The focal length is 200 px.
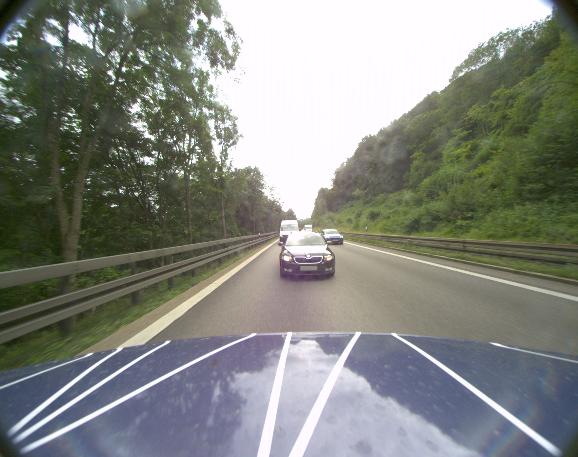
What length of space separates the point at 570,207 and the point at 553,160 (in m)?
2.51

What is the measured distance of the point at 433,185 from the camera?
25.8 metres

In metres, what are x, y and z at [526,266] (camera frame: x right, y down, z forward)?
(7.05, 1.05, 6.06)

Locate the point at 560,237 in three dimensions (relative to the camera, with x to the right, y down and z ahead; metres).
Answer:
(9.44, 0.23, 7.10)

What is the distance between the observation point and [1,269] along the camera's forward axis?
18.8 feet

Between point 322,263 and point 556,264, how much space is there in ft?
20.5

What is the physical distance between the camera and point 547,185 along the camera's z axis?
9105mm

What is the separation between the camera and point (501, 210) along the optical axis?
11.0m

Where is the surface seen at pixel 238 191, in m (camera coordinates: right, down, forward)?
(-7.74, -5.86, 30.56)

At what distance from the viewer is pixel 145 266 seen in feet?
15.0

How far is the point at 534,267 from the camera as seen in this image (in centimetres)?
585

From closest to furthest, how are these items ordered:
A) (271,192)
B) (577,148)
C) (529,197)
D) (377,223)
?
(577,148), (529,197), (377,223), (271,192)

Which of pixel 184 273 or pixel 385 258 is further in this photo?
pixel 385 258

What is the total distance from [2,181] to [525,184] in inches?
849

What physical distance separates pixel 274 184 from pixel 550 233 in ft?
167

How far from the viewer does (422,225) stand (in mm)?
18068

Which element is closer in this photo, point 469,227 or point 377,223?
point 469,227

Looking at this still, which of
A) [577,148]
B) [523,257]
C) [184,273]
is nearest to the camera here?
[184,273]

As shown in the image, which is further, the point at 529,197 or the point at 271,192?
the point at 271,192

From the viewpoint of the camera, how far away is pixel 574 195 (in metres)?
9.00

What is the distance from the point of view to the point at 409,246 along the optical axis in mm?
11910

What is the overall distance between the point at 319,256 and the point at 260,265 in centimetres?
335

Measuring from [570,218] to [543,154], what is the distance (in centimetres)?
378
